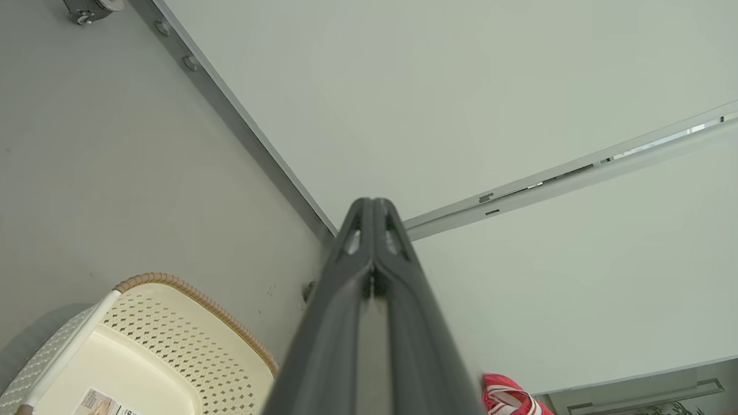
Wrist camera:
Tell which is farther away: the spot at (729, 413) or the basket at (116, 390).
It's the spot at (729, 413).
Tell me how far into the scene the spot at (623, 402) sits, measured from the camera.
Estimated at 423.6 cm.
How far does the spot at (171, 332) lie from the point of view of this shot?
The depth is 47.7 cm.
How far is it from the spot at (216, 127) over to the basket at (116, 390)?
I get 54.9 cm.
